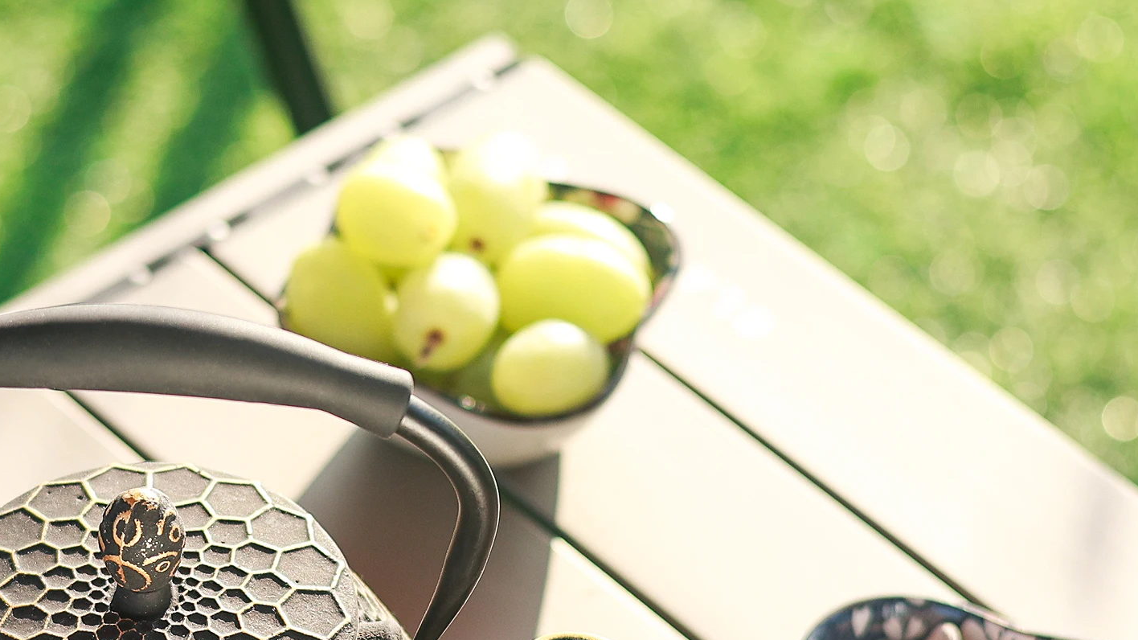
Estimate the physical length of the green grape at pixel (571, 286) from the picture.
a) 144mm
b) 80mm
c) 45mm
c
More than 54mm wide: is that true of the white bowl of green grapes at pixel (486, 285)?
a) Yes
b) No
a
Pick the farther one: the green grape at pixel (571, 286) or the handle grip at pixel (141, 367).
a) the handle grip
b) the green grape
b
